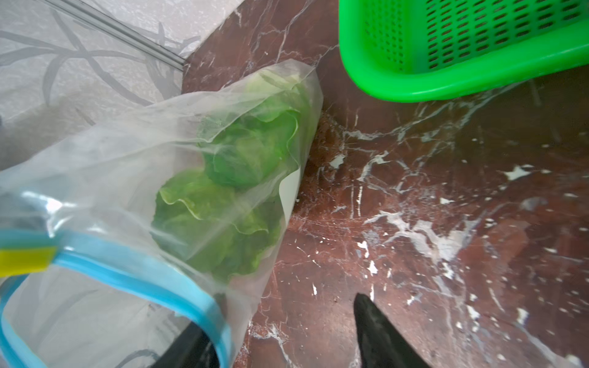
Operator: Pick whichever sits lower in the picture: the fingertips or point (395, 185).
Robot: The fingertips are lower in the picture.
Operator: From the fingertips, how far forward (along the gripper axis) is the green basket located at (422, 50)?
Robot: Along the tool axis, the green basket located at (422, 50) sits beyond the tool tip by 183 mm.
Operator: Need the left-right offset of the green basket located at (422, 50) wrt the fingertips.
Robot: Compared with the fingertips, the green basket located at (422, 50) sits off to the side by 134 mm to the right.
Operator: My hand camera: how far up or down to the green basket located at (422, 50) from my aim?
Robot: In the gripper frame, the vertical correction needed to align with the green basket located at (422, 50) is 109 mm up.
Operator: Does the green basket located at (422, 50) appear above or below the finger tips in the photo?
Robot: In the photo, the green basket located at (422, 50) is above the finger tips.
